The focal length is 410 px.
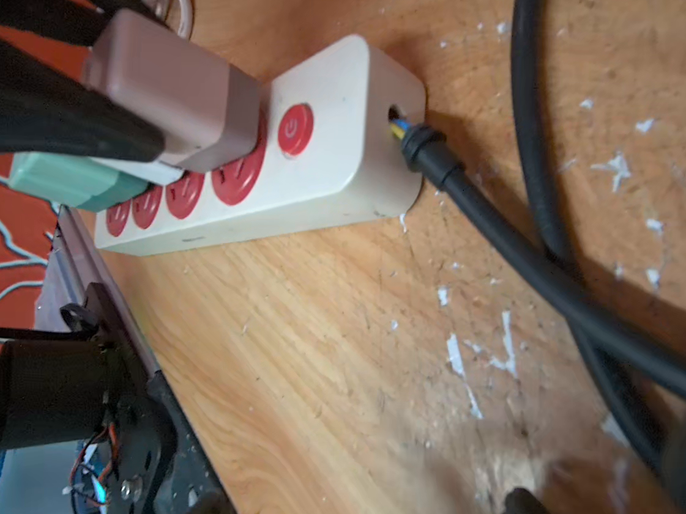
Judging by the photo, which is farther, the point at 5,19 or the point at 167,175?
the point at 167,175

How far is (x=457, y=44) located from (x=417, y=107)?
0.024 m

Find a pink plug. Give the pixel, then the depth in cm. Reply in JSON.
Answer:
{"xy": [171, 83], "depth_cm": 12.1}

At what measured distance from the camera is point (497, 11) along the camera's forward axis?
125mm

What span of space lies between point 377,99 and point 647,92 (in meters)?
0.066

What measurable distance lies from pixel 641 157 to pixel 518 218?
0.030 m

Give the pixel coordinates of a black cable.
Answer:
(521, 251)

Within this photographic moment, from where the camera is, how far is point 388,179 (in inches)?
4.81

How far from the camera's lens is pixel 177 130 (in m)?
0.127

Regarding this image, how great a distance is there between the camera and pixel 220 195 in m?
0.160

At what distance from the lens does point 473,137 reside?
12.4 centimetres

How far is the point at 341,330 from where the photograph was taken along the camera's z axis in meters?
0.151

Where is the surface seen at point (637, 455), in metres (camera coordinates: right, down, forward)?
(0.062, 0.039, 0.082)

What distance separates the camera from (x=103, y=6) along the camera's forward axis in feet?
0.393

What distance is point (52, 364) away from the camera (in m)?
0.261

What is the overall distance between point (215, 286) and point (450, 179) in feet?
0.489

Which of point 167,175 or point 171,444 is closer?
point 167,175

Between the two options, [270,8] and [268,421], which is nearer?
[268,421]

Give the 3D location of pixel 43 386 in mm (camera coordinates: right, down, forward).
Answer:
(-178, 73, 252)
